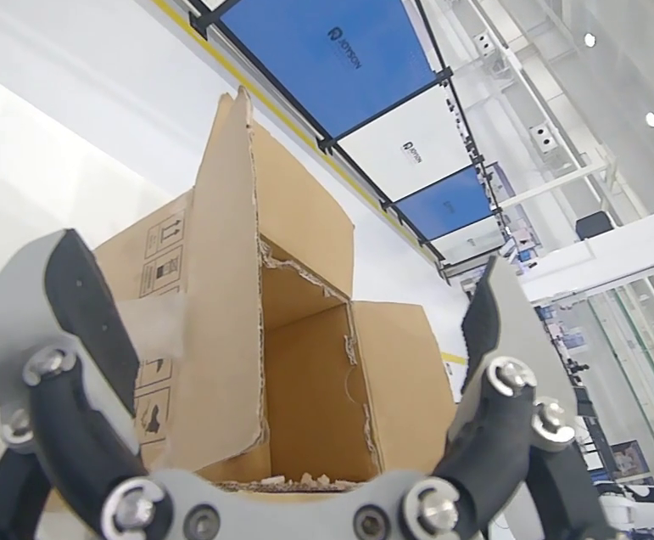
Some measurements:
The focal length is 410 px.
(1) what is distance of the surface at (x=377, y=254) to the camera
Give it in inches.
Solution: 148.6 inches
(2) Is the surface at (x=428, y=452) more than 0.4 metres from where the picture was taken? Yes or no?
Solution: Yes
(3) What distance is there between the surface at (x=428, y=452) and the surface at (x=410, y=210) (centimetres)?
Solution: 449.4 centimetres
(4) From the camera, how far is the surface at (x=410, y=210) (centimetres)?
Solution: 484.3 centimetres
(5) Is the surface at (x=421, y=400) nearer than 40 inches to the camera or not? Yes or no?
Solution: Yes
